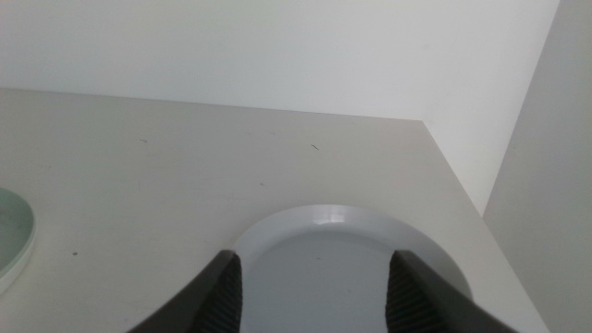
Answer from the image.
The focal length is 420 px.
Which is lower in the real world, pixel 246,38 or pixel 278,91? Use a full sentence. Of pixel 246,38 and pixel 278,91, pixel 278,91 is lower.
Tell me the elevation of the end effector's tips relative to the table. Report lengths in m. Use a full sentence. The tool tip's height over the table is 0.161 m.
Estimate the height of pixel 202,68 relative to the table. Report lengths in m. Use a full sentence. Pixel 202,68 is 0.056 m above the table.
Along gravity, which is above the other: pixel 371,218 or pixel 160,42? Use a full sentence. Of pixel 371,218 and pixel 160,42, pixel 160,42 is higher.
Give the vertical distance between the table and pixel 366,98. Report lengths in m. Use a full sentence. Measured up from the table, pixel 366,98 is at 0.029 m.
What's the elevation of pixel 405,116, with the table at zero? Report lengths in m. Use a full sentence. Pixel 405,116 is 0.000 m above the table.
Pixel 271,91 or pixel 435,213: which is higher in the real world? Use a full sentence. The one that's higher is pixel 271,91.
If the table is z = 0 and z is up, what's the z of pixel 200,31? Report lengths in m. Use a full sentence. Measured up from the table, pixel 200,31 is at 0.110 m.
